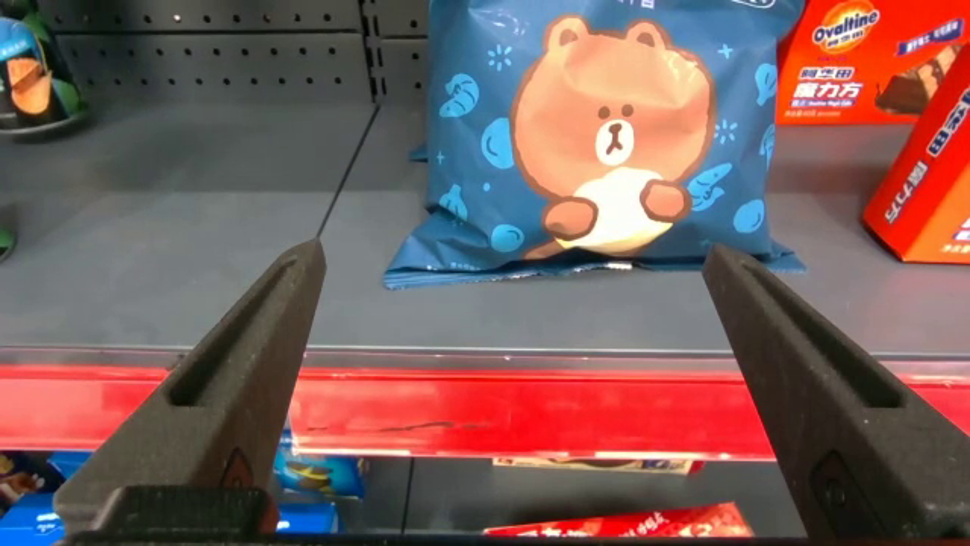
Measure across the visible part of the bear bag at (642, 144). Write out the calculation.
Physical size ≈ 16.0 cm
Edge pixels: (428, 144), (773, 144)
Size in pixels = 773 - 428 = 345 px
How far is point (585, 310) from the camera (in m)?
0.238
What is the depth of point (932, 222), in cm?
24.5
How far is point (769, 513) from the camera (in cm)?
59.1
